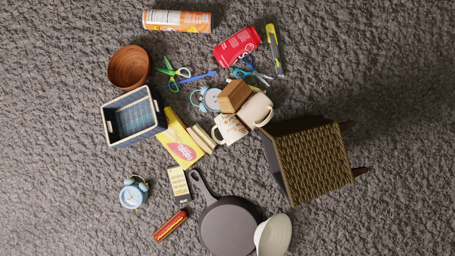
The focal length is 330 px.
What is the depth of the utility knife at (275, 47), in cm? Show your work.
Edges: (268, 23), (281, 77)
True size across the line of sight ≈ 17.2 cm
Size in pixels = √((281 - 268)² + (77 - 23)²) = 56 px
Distance from the camera = focal length × true size / size in pixels = 330 × 17.2 / 56 = 101.4 cm
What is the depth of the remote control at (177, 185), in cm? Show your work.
Edges: (174, 166), (184, 202)
True size across the line of sight ≈ 13.1 cm
Size in pixels = √((184 - 174)² + (202 - 166)²) = 37 px
Distance from the camera = focal length × true size / size in pixels = 330 × 13.1 / 37 = 116.8 cm
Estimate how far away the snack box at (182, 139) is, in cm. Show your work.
Edges: (164, 108), (202, 156)
True size across the line of sight ≈ 20.3 cm
Size in pixels = √((202 - 164)² + (156 - 108)²) = 61 px
Distance from the camera = focal length × true size / size in pixels = 330 × 20.3 / 61 = 109.8 cm
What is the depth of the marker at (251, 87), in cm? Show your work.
Edges: (225, 79), (266, 93)
True size across the line of sight ≈ 13.6 cm
Size in pixels = √((266 - 225)² + (93 - 79)²) = 43 px
Distance from the camera = focal length × true size / size in pixels = 330 × 13.6 / 43 = 104.4 cm
